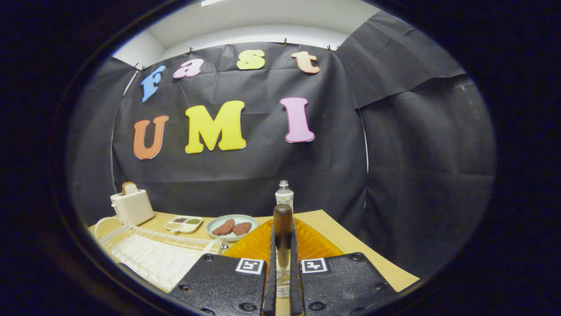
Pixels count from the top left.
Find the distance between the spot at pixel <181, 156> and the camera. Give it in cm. 66.3 cm.
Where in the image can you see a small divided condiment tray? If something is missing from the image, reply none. <184, 223>
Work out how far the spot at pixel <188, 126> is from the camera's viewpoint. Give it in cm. 68.4 cm.
